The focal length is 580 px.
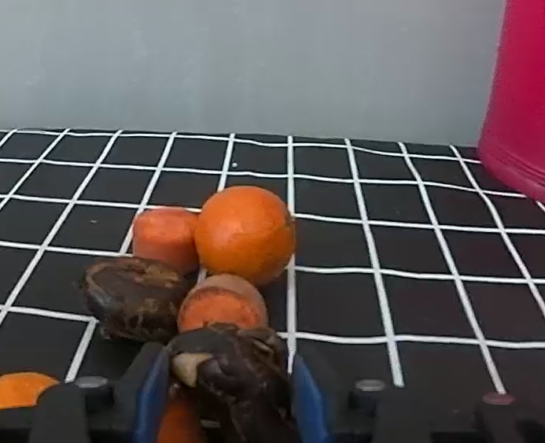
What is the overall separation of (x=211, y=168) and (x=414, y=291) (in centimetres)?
15.3

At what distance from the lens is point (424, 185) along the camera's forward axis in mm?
351

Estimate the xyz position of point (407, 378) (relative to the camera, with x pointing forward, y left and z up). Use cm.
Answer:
(20.8, -5.1, -5.8)

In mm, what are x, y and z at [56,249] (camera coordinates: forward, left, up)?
(265, 103, -14)

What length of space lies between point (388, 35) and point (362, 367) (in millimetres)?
275

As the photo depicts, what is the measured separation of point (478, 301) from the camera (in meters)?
0.25

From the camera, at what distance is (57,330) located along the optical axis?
8.54 inches

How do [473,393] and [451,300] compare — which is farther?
[451,300]

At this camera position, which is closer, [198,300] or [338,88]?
[198,300]

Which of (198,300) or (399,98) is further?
(399,98)

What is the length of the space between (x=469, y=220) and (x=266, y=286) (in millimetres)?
133

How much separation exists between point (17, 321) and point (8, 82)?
270mm

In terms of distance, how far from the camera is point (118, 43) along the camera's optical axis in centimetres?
40.6

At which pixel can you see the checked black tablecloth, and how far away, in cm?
(522, 285), 26.5 cm

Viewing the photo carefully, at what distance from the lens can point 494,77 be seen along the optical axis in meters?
0.38

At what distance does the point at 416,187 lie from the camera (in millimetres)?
348

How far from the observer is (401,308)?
246 mm

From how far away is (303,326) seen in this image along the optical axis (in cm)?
23.1
